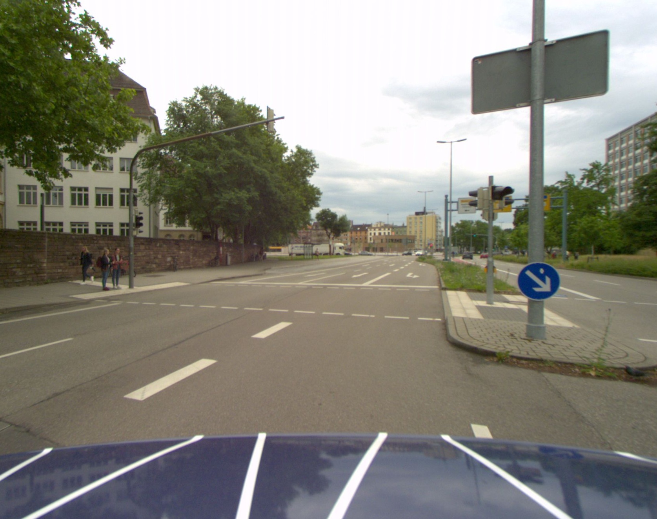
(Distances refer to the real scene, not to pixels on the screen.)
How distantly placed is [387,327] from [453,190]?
32535 mm

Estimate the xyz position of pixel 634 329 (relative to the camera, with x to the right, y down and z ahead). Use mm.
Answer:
(6329, 1482, 9062)

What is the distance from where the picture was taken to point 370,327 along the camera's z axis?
7962 mm

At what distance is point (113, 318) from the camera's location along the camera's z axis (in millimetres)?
8351

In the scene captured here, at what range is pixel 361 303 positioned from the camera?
11127mm

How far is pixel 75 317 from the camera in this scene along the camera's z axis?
27.1ft

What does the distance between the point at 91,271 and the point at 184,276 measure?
612cm

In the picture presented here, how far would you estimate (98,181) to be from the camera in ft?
104

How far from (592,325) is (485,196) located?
12.6 ft

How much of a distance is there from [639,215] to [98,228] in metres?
61.6

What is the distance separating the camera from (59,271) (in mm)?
14024

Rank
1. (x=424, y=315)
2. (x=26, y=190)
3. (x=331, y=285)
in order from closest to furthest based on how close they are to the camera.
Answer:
(x=424, y=315) < (x=331, y=285) < (x=26, y=190)

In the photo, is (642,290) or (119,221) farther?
(119,221)

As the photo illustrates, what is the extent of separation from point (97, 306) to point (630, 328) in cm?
1359

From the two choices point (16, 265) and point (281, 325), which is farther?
point (16, 265)

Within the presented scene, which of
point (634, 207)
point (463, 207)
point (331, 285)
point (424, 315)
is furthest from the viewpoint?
point (634, 207)

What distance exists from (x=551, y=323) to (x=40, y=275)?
17.4 m

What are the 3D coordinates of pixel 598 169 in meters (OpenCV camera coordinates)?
(41.34, -14.30, 65.76)

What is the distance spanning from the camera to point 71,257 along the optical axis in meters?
14.6

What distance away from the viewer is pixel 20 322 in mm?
7681

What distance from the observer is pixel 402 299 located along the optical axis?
40.0ft

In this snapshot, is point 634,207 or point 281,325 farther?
point 634,207

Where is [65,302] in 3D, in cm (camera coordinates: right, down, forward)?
(-899, 146, 1070)
